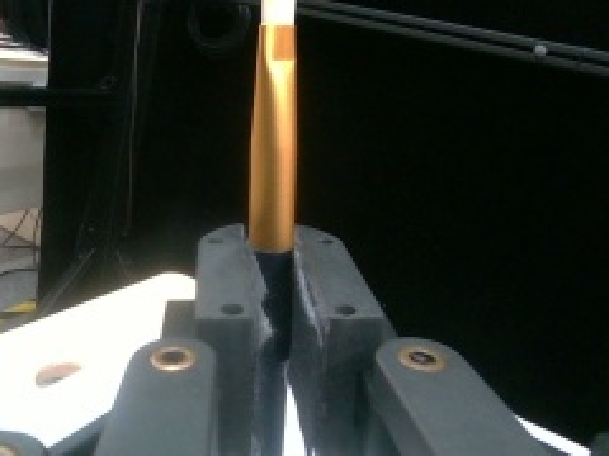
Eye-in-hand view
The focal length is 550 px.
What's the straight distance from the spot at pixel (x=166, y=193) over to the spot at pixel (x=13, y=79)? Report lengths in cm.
approx. 53.9 centimetres
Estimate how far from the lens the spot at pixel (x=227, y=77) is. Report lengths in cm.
approx. 145.4 centimetres
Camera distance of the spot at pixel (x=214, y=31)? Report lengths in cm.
approx. 145.6 centimetres
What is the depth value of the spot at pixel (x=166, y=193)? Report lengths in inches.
approx. 62.8 inches
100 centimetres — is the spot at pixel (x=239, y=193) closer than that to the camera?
no
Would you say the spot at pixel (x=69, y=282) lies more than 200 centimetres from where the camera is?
no
